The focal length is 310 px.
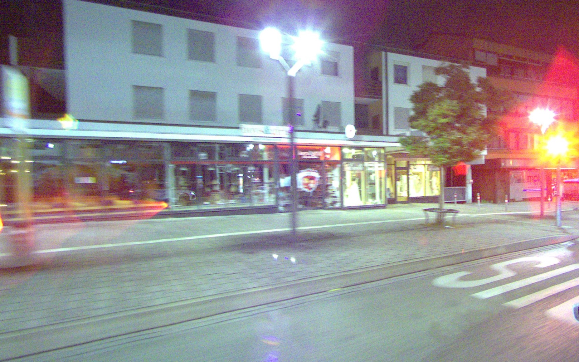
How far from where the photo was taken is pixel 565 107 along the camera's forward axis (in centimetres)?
2994

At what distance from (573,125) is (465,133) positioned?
109 feet

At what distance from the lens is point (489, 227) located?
32.6 feet

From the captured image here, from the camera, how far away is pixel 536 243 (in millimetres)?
8049

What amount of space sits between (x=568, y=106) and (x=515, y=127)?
16181 mm

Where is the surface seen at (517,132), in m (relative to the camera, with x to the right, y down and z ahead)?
(20.29, -4.14, 27.37)

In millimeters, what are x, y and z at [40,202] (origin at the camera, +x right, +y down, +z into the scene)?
(-8383, 692, 10328)

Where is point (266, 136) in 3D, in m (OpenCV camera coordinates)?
(-0.97, -1.78, 12.87)

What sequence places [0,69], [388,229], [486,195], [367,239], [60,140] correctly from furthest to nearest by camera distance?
[486,195] → [60,140] → [388,229] → [367,239] → [0,69]

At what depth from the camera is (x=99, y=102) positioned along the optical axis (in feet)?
45.7

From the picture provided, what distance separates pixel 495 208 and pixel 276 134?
13355 millimetres

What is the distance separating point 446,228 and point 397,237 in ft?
7.76

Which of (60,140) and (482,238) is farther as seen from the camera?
(60,140)

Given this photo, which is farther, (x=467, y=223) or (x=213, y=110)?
(x=213, y=110)

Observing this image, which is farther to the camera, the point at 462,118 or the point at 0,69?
the point at 462,118

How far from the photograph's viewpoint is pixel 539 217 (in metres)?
13.8

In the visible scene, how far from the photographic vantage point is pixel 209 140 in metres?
12.5

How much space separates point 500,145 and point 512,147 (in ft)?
4.99

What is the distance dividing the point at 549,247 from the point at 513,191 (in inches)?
927

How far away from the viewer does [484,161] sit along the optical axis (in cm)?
2356

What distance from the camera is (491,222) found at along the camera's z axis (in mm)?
11410

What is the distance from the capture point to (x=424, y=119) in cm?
1034

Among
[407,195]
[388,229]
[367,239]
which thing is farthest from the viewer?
[407,195]
